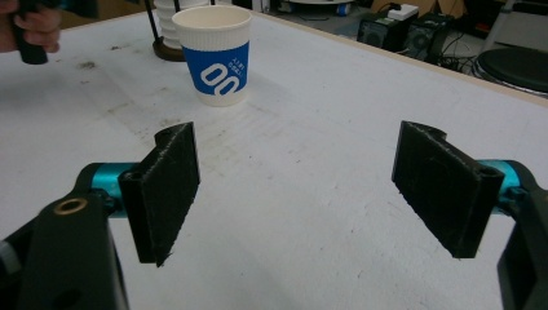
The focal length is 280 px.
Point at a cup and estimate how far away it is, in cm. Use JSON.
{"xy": [213, 61], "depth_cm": 28.3}
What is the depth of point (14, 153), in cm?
26.5
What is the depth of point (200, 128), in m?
0.294
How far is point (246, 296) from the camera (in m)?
0.170
